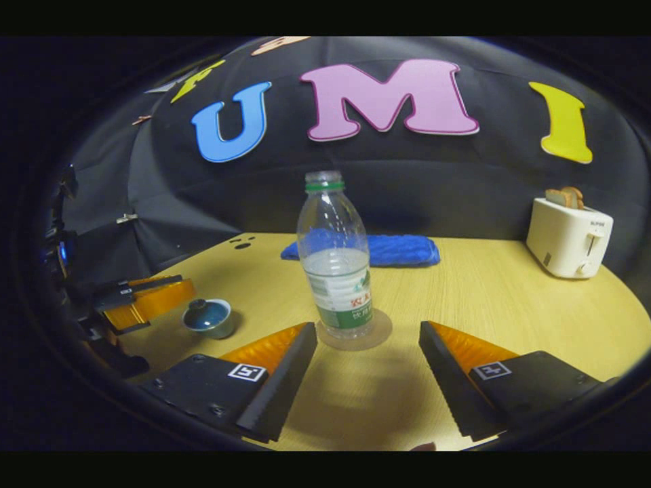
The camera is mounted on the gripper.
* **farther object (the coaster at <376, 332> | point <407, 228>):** Point <407, 228>.
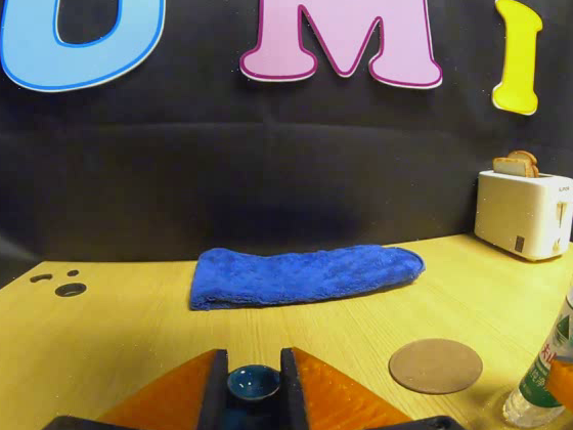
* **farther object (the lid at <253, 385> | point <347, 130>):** Point <347, 130>.
